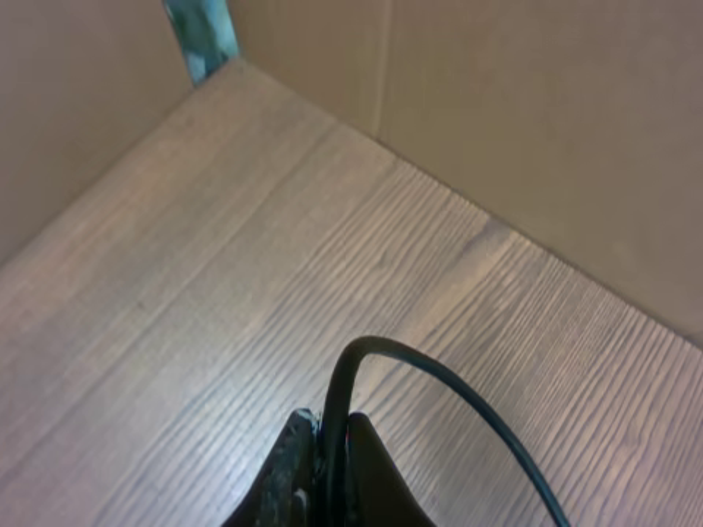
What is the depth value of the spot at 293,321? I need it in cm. About 47.4 cm
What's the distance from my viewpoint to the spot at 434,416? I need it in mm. About 443 mm
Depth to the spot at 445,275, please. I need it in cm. About 49.3 cm
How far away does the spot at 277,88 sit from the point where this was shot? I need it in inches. About 22.8 in
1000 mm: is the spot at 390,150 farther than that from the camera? No
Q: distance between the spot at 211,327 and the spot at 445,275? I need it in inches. About 9.6 in
